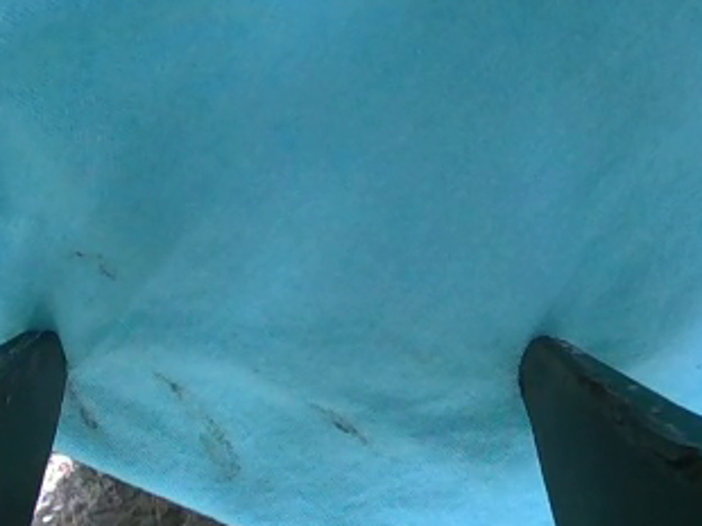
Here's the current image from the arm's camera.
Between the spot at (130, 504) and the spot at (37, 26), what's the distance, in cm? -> about 9.1 cm
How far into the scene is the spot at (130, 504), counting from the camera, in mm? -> about 166 mm
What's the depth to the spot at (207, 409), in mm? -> about 151 mm
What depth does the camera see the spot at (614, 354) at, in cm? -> about 14.9 cm
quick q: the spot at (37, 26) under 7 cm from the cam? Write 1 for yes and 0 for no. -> 0
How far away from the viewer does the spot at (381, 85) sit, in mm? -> about 128 mm
